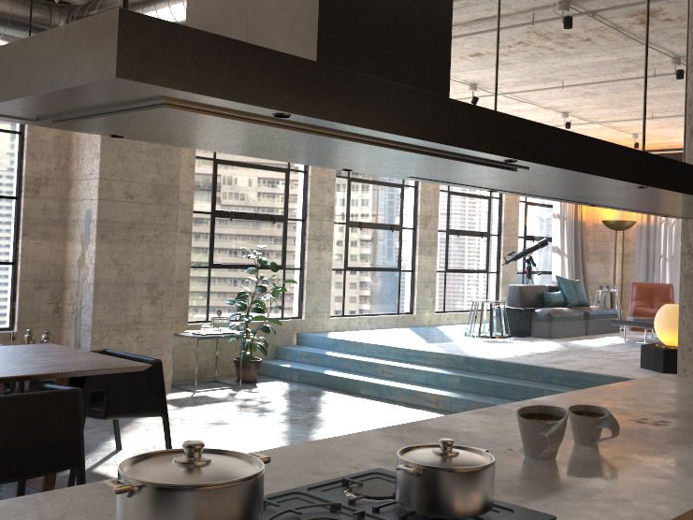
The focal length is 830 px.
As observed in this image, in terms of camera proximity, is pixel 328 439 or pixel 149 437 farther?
pixel 149 437

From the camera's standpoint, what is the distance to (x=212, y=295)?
31.8ft

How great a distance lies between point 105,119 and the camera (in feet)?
4.49

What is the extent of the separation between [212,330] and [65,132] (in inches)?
99.3

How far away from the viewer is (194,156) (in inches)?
369

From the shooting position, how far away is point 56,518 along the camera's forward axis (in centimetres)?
165

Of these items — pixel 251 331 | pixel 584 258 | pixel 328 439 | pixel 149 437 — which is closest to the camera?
pixel 328 439

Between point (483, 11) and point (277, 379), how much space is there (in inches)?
188

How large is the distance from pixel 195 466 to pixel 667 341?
743cm

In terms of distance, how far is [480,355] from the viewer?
28.8ft

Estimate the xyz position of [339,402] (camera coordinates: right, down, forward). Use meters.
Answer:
(-0.07, 1.42, 8.31)

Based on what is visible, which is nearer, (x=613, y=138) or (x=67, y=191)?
(x=67, y=191)

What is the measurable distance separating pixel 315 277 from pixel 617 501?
8.96m

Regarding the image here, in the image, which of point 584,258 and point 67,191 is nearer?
point 67,191

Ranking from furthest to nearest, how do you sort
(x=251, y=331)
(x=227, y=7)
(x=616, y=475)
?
(x=251, y=331) → (x=616, y=475) → (x=227, y=7)

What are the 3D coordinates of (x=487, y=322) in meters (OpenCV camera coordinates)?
(2.32, 1.02, 13.57)

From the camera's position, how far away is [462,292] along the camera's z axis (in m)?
13.2

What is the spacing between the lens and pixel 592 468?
2181 millimetres

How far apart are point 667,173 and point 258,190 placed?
8.11 metres

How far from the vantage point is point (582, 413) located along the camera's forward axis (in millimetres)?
2474

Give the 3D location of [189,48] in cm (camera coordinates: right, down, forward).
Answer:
(-22, -29, 114)

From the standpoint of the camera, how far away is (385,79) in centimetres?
154

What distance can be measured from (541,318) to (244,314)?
3965 mm
